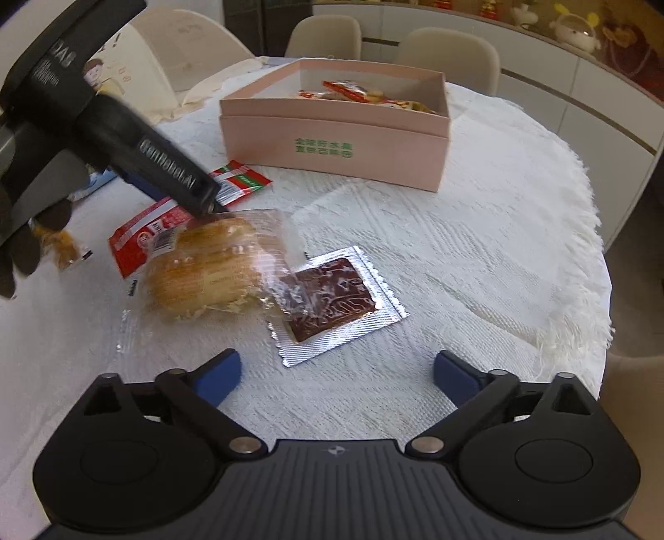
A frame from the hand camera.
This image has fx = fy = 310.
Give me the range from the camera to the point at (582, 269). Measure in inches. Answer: 7.5 inches.
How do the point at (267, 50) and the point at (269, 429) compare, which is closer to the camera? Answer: The point at (269, 429).
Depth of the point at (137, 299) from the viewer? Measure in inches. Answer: 6.8 inches.
